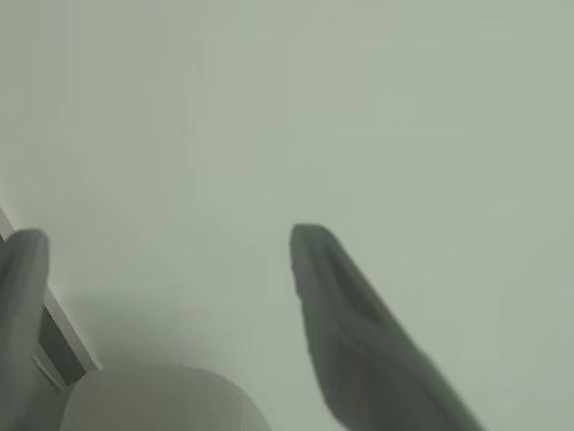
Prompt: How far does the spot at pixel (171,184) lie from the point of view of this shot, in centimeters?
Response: 75.6 cm

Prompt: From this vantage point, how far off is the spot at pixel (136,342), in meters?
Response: 0.929 m

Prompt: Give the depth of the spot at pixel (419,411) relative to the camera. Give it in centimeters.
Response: 7.4 cm

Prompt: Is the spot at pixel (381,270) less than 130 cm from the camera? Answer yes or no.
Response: Yes

